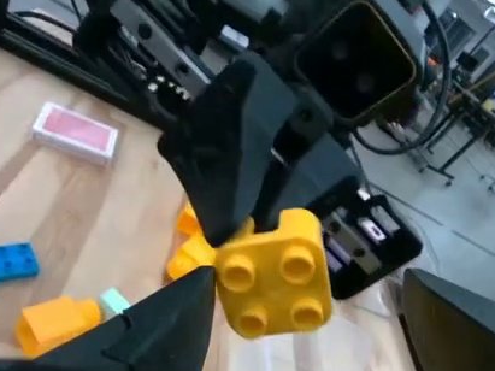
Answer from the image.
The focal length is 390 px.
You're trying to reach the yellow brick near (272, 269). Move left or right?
left
